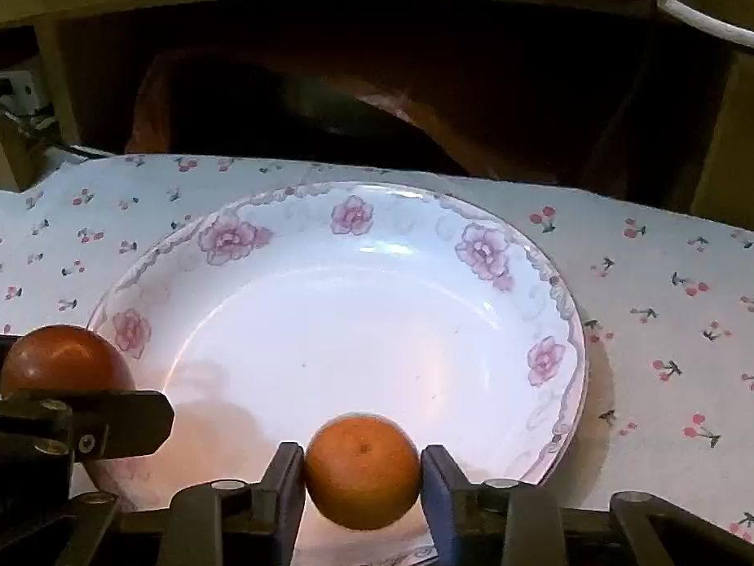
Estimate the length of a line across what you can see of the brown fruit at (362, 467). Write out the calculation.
True size ≈ 2.7 cm
Opposite edges: (362, 415), (362, 529)
Apparent size = 529 - 415 = 114 px
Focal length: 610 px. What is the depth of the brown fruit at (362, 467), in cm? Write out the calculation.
Distance from the camera = focal length × true size / apparent size = 610 × 2.7 / 114 = 14.4 cm
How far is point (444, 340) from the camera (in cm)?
23.7
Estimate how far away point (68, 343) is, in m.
0.158
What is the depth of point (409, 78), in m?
0.344
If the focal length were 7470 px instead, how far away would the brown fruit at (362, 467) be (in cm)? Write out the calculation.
Distance from the camera = focal length × true size / apparent size = 7470 × 2.7 / 114 = 176.9 cm
